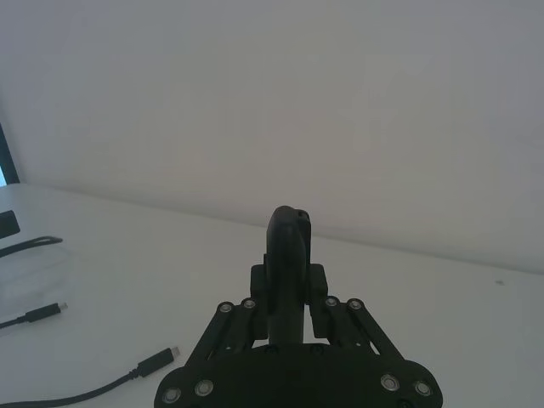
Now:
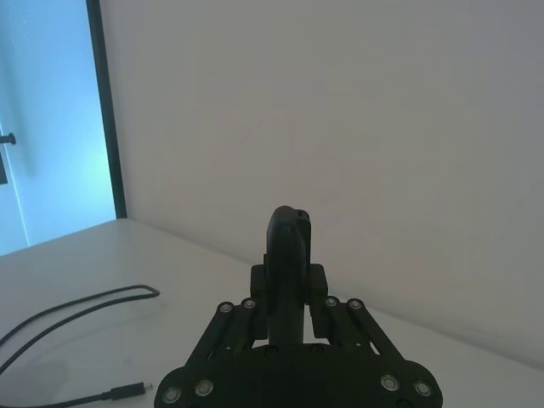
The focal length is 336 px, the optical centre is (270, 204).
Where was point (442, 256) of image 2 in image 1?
[307, 177]
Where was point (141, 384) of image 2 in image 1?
[55, 305]
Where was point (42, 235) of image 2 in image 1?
out of view
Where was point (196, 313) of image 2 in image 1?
[104, 251]
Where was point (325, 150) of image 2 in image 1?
[207, 96]
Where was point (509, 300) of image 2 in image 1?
[355, 204]
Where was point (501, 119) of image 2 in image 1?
[336, 62]
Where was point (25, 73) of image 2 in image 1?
out of view
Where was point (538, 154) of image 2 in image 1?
[362, 88]
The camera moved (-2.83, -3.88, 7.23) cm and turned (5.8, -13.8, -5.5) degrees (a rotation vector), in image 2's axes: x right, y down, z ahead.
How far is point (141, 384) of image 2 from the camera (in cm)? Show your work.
In image 1: (55, 305)
Lens distortion: small
Without the rotation = (55, 305) rotated by (-5.8, 13.8, 5.5) degrees = (142, 313)
Disparity in y = 313 - 384 = -71 px
Pixels from centre = 313 - 204 = 109 px
Depth = (focal length × move down - pixels from centre × move ahead) / disparity = (336 × (-3.88) - 109 × 7.23) / (-71) = (-1303.68 - 788.07) / (-71) = -2091.75 / (-71) = 29.5 cm
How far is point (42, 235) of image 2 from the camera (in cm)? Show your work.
In image 1: out of view, so can't triangulate
Estimated depth ≈ 119.6 cm
